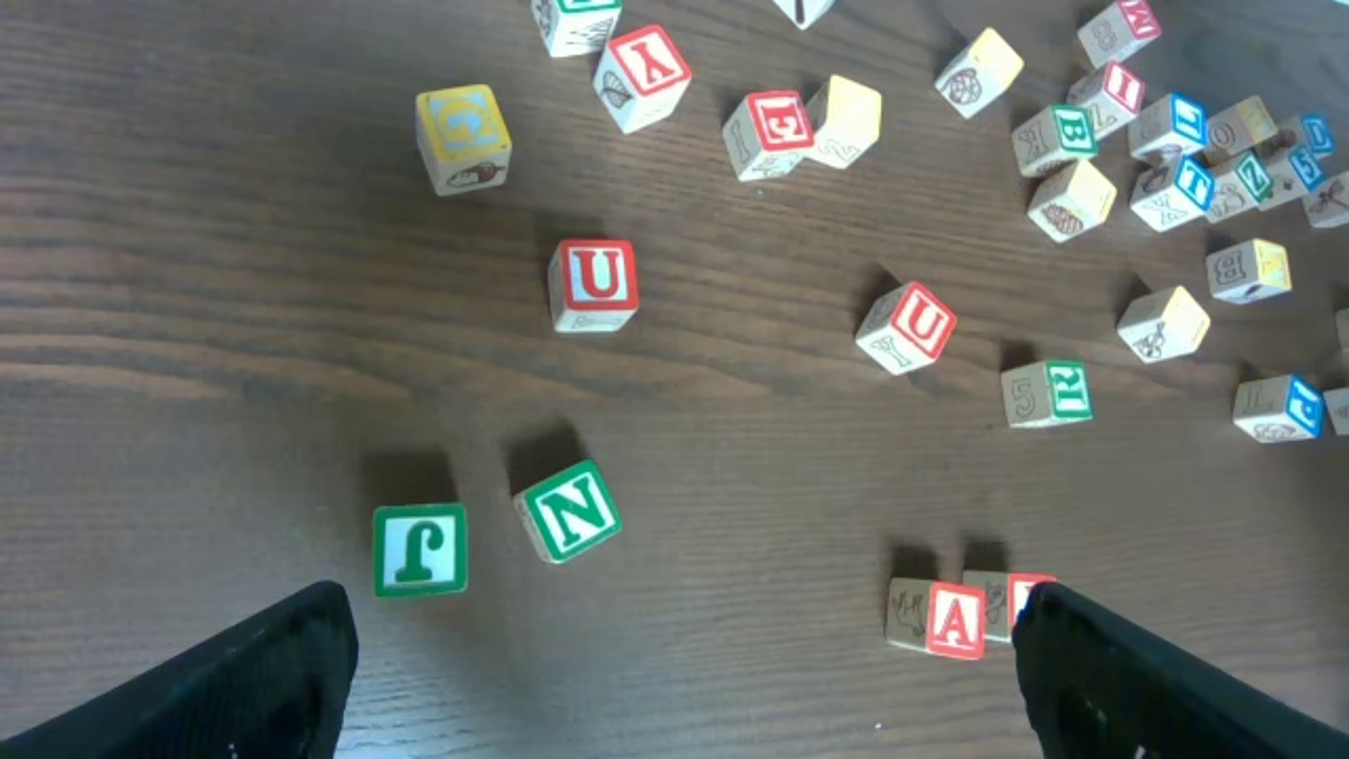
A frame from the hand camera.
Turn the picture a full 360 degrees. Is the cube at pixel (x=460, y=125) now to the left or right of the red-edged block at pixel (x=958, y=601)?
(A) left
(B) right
A
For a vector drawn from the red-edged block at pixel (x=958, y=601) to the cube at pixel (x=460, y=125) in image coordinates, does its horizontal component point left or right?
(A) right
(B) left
B
